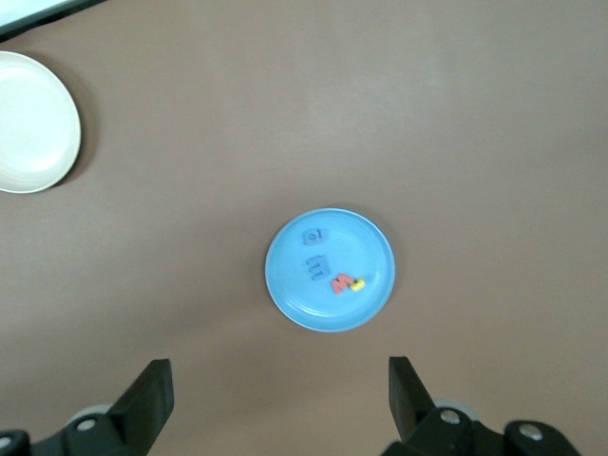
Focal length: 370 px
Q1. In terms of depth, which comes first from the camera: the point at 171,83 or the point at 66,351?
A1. the point at 171,83

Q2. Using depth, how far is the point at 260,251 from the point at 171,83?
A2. roughly 28.4 cm

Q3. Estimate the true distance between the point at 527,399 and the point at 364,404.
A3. roughly 28.2 cm

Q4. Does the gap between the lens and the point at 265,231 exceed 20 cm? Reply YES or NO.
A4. YES

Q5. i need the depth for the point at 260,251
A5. roughly 58.5 cm

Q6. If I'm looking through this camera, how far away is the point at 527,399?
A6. roughly 62.9 cm

